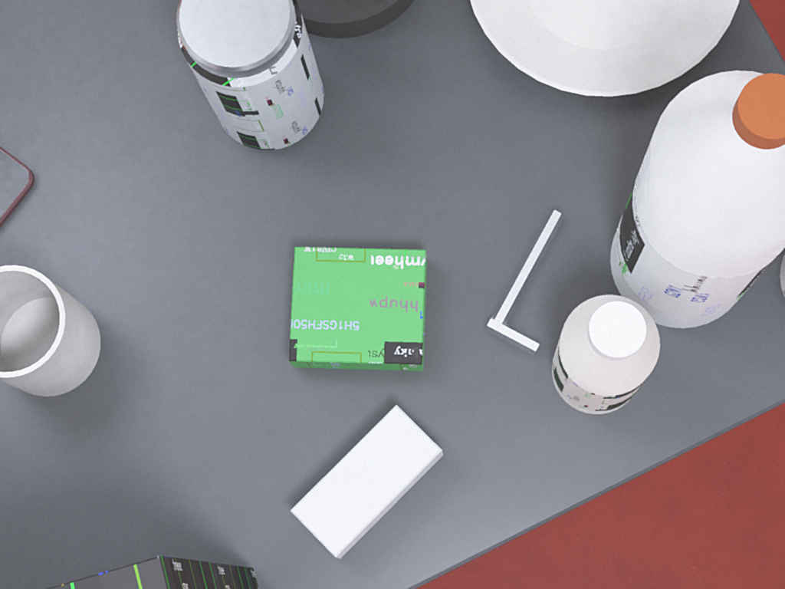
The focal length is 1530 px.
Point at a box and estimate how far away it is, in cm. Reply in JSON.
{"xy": [358, 308], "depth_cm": 94.9}
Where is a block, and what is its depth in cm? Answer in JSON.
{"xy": [367, 482], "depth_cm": 92.2}
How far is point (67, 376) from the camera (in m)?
0.948
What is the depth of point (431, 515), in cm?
95.0
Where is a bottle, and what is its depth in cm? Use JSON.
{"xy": [605, 353], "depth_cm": 81.3}
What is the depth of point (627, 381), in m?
0.848
